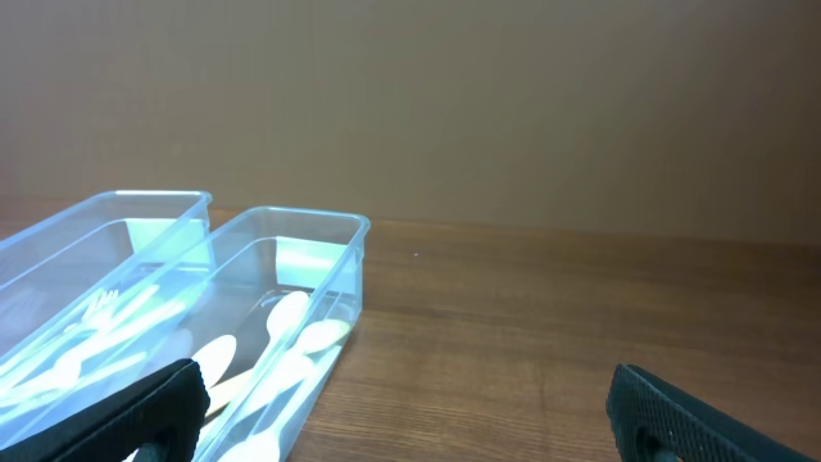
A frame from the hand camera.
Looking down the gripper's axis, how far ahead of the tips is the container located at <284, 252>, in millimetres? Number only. 319
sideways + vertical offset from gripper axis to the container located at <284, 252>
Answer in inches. 5.2 left, 5.3 down
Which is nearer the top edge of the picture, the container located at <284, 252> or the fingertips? the container located at <284, 252>
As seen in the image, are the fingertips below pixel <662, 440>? no
